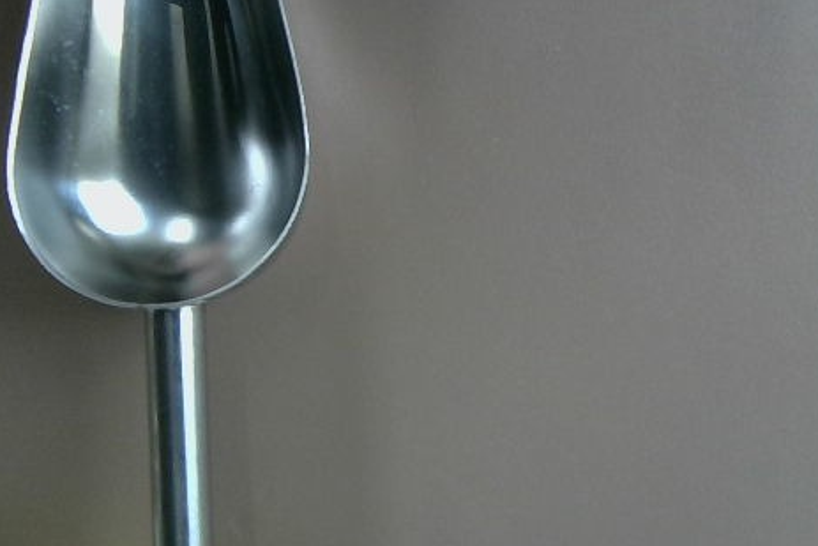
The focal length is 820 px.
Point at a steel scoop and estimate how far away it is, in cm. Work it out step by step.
Location: (159, 128)
Opposite edges: (14, 215), (273, 250)
Size in the image = √((273 - 14)² + (250 - 215)²) = 261 px
True size ≈ 8.5 cm
Depth = focal length · true size / size in the image = 820 · 8.5 / 261 = 26.7 cm
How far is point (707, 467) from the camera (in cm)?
31.9
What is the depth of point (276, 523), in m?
0.323
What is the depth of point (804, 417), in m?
0.316
